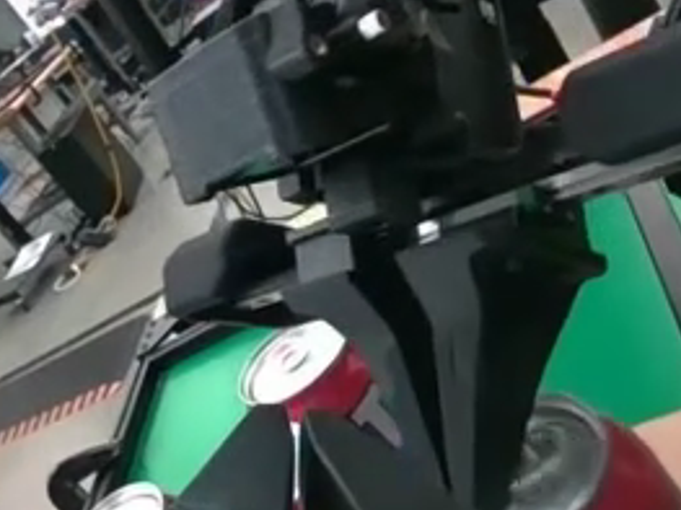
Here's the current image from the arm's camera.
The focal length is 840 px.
1. The spot at pixel (477, 86) vs the spot at pixel (14, 343): is the first one nearer the camera?
Yep
2. From this vantage point, how far off is the spot at pixel (651, 500) (centimeters)? A rough figure will do.
22 centimetres
3. How much farther from the viewer is the spot at pixel (516, 1) than the spot at pixel (314, 120) (centimeters)? A rough figure will do.
78 centimetres
4. What's the distance from my viewpoint to the spot at pixel (94, 247) (centimeters)? A rough figure will do.
441 centimetres
